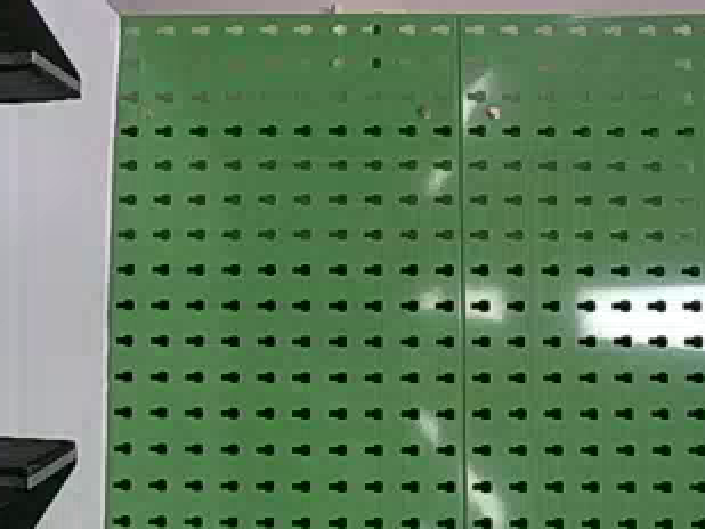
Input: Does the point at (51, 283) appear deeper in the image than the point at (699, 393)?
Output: no
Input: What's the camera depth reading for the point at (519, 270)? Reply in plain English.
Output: The point at (519, 270) sits about 735 mm away.
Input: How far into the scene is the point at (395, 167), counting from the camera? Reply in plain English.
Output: It's roughly 723 mm from the lens.
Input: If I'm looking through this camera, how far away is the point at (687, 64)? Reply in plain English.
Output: I'd say 771 mm.
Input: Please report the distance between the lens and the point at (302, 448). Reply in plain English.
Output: Looks like 697 mm.
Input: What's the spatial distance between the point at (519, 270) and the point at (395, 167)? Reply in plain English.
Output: Approximately 232 mm.
